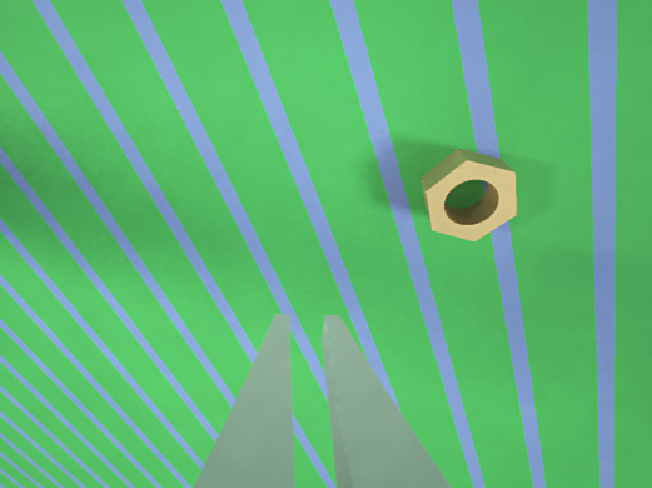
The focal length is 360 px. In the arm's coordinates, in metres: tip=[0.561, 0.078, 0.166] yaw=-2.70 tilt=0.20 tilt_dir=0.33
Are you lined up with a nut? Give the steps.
Nut: at (479, 212)
Going straight down, the gripper lands at: (329, 212)
Gap right in the picture ≈ 0.065 m
Gap up in the picture ≈ 0.014 m
Picture right, in the arm's axes = (cos(yaw), sin(yaw)) = (cos(-2.70), sin(-2.70)) = (-0.904, -0.427)
Picture up, in the arm's axes = (-sin(yaw), cos(yaw)) = (0.427, -0.904)
Move = gap right × picture right + gap up × picture up = 0.065 × (-0.904, -0.427) + 0.014 × (0.427, -0.904) = (-0.053, -0.040) m
Goal = tip + move = (0.561, 0.078) + (-0.053, -0.040) = (0.508, 0.038) m
Length of the move = √((-0.053)² + (-0.040)²) = 0.066 m
Lined up (within 0.02 m)? 0.066 ≥ 0.02, so no
